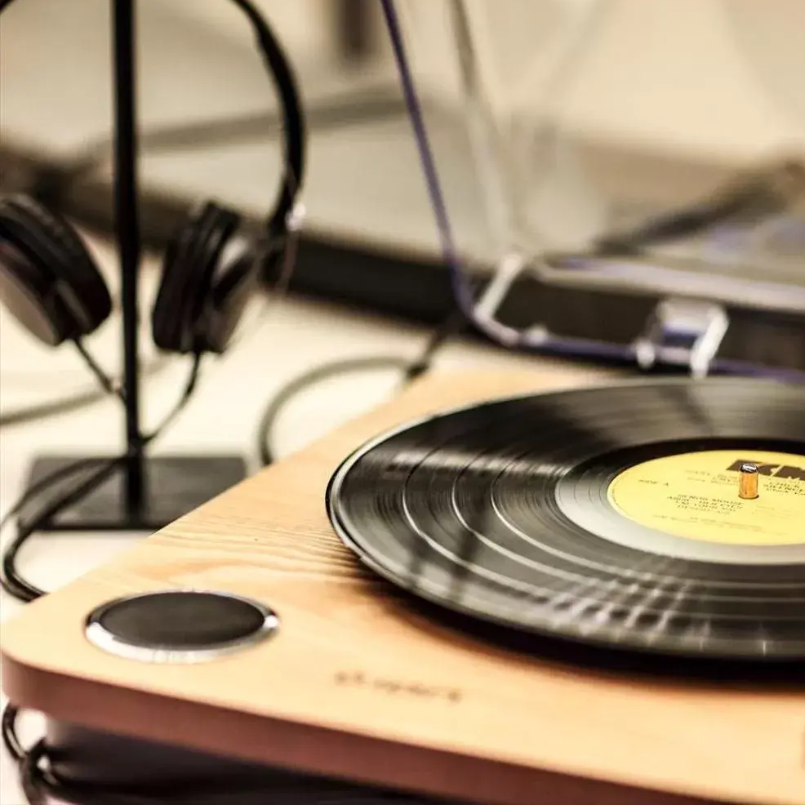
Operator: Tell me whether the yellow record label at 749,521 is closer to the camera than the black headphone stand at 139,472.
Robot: Yes.
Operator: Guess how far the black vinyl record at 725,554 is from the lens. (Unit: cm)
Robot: That's 94.3 centimeters.
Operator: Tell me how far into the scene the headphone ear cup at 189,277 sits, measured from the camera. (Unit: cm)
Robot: Looks like 108.4 centimeters.
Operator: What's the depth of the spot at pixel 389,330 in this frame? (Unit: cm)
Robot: Looks like 148.0 centimeters.
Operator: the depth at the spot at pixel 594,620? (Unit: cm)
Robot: Close to 87.9 centimeters.
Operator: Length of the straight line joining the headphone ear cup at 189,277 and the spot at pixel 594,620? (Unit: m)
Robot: ~0.293 meters
